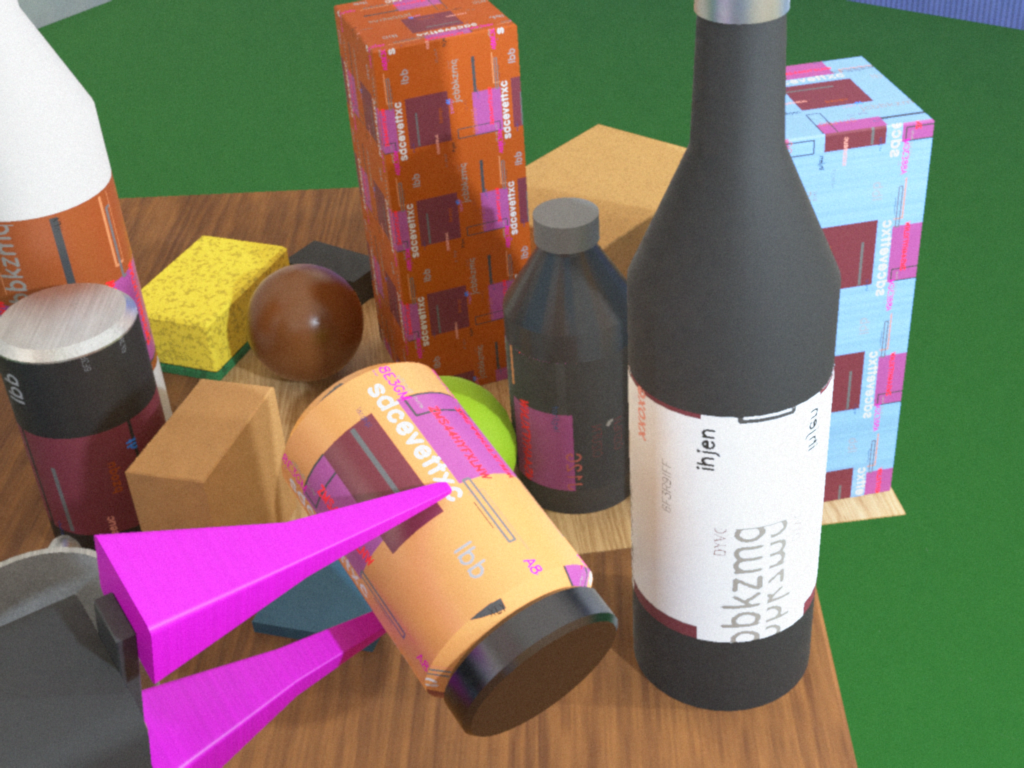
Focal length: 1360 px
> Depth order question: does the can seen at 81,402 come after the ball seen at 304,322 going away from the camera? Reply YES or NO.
NO
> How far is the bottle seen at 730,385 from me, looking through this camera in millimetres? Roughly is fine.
around 472mm
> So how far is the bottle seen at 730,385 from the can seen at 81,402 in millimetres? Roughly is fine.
around 303mm
